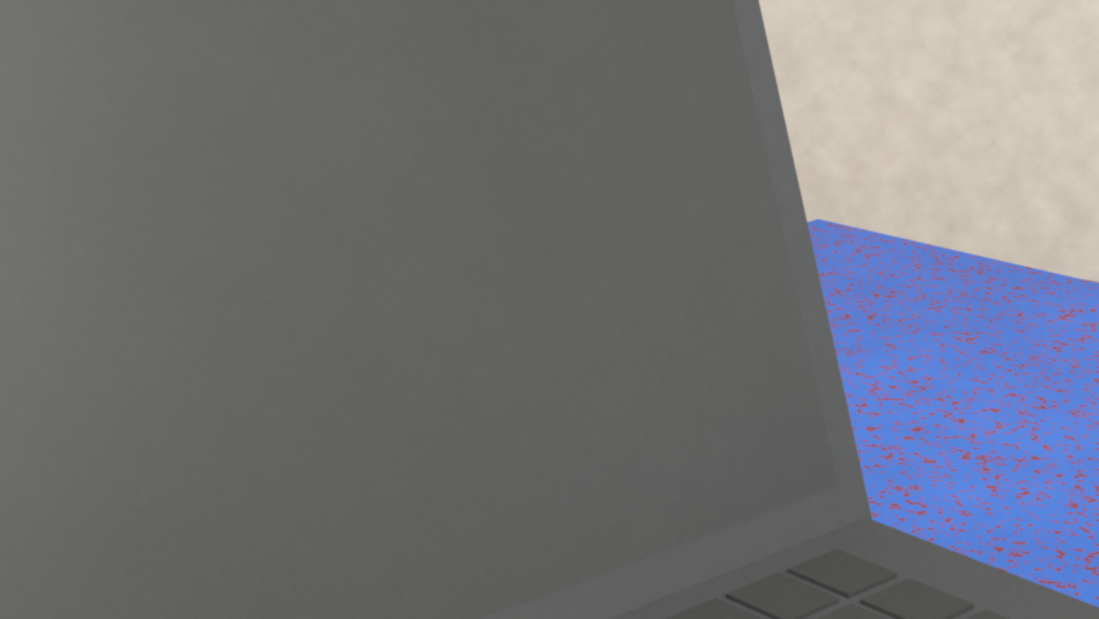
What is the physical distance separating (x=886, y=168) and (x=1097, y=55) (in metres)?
0.401

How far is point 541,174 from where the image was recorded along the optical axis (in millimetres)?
407

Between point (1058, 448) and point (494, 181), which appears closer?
point (494, 181)

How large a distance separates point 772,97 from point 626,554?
11.0cm

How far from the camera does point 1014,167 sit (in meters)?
3.335

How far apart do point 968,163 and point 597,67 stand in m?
3.034

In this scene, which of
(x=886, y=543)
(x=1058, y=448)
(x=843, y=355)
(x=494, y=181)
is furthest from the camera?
(x=843, y=355)

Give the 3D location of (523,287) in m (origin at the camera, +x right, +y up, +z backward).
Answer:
(-0.005, 0.004, -0.400)

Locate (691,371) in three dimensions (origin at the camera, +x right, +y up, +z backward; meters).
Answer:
(0.029, -0.013, -0.427)

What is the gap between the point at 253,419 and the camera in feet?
1.169

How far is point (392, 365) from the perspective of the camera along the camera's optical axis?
1.238 feet

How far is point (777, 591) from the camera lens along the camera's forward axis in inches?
16.41

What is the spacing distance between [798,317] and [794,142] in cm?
310.9

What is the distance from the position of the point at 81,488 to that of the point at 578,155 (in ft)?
0.422

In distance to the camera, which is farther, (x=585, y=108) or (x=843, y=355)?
(x=843, y=355)

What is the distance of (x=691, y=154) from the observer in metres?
0.435

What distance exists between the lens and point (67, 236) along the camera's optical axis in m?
0.337

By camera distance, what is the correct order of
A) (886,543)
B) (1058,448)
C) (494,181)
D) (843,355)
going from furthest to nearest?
(843,355), (1058,448), (886,543), (494,181)

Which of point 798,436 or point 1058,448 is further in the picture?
point 1058,448

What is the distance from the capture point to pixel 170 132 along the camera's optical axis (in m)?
0.353

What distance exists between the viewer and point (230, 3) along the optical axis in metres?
0.364

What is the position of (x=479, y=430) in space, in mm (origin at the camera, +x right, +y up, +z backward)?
(-13, -23, -389)

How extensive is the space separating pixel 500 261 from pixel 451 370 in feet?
0.082
